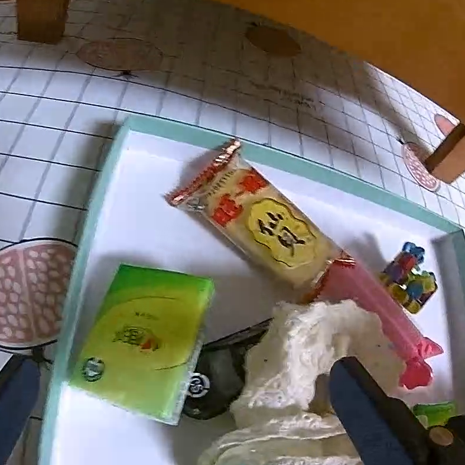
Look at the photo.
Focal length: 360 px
Is the green packet at 142,346 more than 70 millimeters wide, edge to edge? Reply YES or NO.
NO
